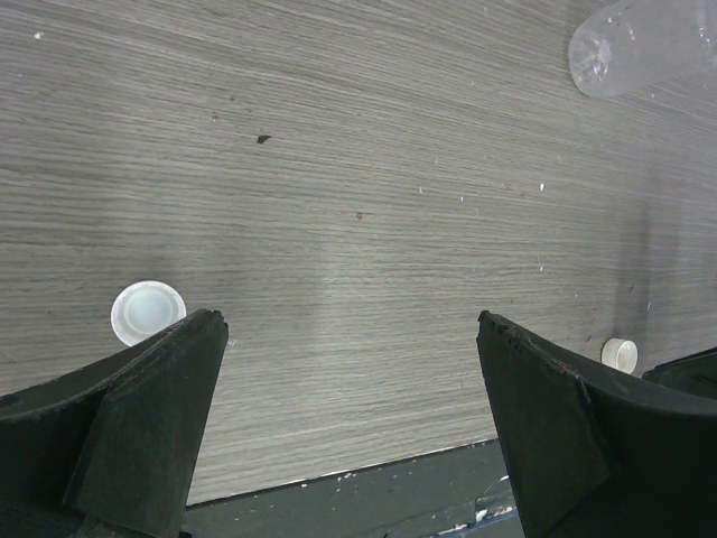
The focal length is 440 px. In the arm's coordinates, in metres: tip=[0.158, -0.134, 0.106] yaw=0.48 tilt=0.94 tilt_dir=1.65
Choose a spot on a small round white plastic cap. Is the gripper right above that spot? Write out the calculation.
Small round white plastic cap: pixel (150, 305)
Where the gripper would land: (264, 299)
Gap right in the picture ≈ -0.057 m
Gap up in the picture ≈ 0.001 m
Picture right, in the arm's axes = (cos(yaw), sin(yaw)) = (cos(0.48), sin(0.48)) = (0.887, 0.462)
Picture up, in the arm's axes = (-sin(yaw), cos(yaw)) = (-0.462, 0.887)
Move = gap right × picture right + gap up × picture up = -0.057 × (0.887, 0.462) + 0.001 × (-0.462, 0.887) = (-0.051, -0.025) m
Target = tip + move = (0.158, -0.134) + (-0.051, -0.025) = (0.107, -0.159) m
Length of the move = √((-0.051)² + (-0.025)²) = 0.057 m
Lined up (within 0.02 m)? 0.057 ≥ 0.02, so no
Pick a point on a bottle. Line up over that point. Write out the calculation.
Bottle: pixel (635, 44)
Where the gripper would land: (264, 299)
Gap right in the picture ≈ 0.247 m
Gap up in the picture ≈ 0.171 m
Picture right, in the arm's axes = (cos(yaw), sin(yaw)) = (cos(0.48), sin(0.48)) = (0.887, 0.462)
Picture up, in the arm's axes = (-sin(yaw), cos(yaw)) = (-0.462, 0.887)
Move = gap right × picture right + gap up × picture up = 0.247 × (0.887, 0.462) + 0.171 × (-0.462, 0.887) = (0.140, 0.266) m
Target = tip + move = (0.158, -0.134) + (0.140, 0.266) = (0.298, 0.132) m
Length of the move = √(0.140² + 0.266²) = 0.301 m
Lined up to begin with (within 0.02 m)? 0.301 ≥ 0.02, so no
